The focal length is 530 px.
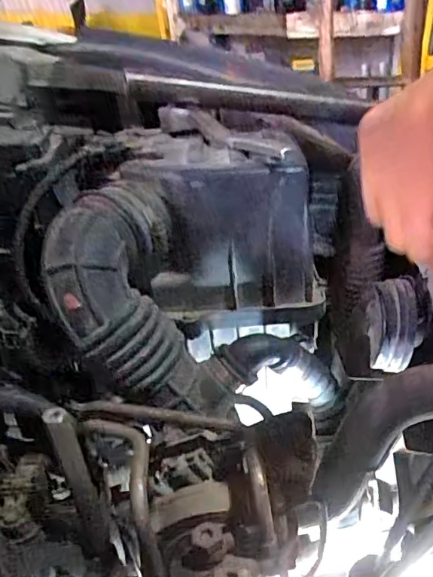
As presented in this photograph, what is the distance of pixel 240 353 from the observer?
457 mm

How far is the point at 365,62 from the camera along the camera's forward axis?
2.453 m

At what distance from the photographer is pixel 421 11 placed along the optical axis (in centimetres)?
213.2

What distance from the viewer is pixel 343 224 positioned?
704mm

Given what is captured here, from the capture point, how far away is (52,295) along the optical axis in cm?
40.6

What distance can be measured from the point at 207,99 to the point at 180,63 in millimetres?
173

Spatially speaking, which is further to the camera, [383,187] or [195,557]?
[195,557]

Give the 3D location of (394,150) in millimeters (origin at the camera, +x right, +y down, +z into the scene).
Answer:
(78, -57, 235)

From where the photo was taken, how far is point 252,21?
7.701 feet

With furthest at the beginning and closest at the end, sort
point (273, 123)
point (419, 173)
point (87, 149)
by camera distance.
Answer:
point (273, 123)
point (87, 149)
point (419, 173)

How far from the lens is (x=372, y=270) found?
542 mm

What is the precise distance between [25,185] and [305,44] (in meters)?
2.202

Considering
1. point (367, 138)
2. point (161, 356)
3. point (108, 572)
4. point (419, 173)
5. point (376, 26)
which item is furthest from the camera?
point (376, 26)

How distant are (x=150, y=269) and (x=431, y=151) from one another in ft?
1.064

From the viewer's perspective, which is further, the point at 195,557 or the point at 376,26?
the point at 376,26

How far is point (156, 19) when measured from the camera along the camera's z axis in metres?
2.551

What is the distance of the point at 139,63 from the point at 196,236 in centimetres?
37.9

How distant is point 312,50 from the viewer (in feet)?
8.174

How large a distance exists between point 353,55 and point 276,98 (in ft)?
6.567

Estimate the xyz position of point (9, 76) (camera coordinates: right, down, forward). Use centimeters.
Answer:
(-26.5, -26.6, 85.1)

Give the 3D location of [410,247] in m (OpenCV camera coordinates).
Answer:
(0.090, -0.018, 0.242)

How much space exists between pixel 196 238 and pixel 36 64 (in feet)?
1.489

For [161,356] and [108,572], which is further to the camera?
[161,356]
